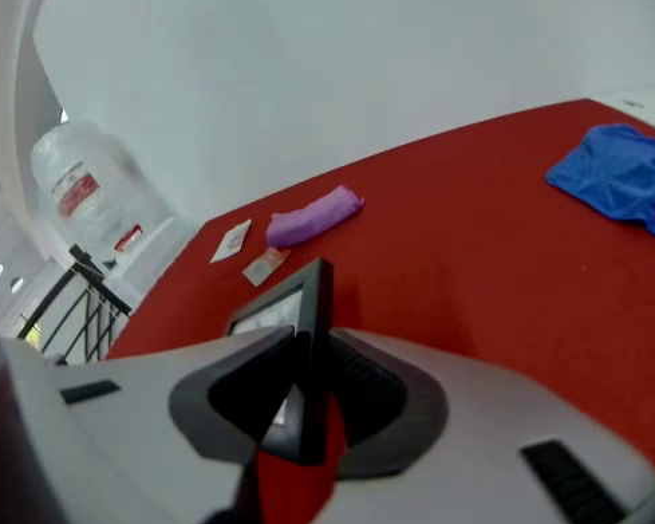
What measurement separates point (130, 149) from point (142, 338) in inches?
25.12

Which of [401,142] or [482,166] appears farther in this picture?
[401,142]

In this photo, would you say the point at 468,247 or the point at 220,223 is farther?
the point at 220,223

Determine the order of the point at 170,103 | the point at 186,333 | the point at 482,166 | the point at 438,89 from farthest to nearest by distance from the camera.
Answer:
1. the point at 170,103
2. the point at 438,89
3. the point at 186,333
4. the point at 482,166

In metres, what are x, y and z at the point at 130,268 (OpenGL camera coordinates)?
(-0.538, -0.040, -0.414)

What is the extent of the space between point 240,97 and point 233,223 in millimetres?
316

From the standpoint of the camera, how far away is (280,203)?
0.445 metres

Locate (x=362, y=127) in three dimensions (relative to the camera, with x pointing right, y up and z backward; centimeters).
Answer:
(8.1, 28.3, -37.5)

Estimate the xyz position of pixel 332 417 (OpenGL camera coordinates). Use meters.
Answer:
(0.007, -0.122, -0.144)

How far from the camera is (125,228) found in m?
0.434

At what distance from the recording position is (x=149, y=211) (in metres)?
0.517

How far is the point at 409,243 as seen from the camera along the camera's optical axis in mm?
213

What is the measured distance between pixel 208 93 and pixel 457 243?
57.6cm

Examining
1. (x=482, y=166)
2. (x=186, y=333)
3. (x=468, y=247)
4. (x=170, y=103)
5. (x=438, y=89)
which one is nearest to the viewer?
(x=468, y=247)

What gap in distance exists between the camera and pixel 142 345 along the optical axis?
0.913 feet

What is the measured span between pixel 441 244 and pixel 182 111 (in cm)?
63.7

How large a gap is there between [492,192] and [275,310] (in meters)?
0.269

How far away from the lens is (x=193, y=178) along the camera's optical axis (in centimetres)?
51.2

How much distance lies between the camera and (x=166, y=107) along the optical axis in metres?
0.347

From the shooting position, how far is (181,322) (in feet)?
0.925

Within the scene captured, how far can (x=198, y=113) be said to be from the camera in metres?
0.364

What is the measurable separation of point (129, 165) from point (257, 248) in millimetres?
662

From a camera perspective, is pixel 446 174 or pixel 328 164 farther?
pixel 328 164
